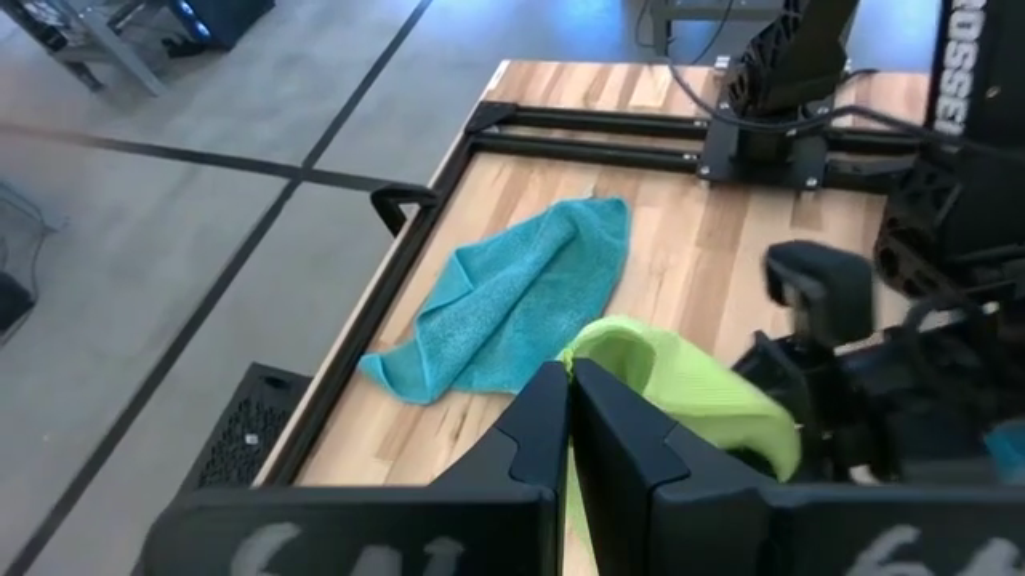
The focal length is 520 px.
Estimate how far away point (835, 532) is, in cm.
3.5
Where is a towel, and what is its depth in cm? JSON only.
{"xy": [524, 287], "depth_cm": 56.5}
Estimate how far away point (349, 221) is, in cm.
199.1
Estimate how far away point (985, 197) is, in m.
0.26
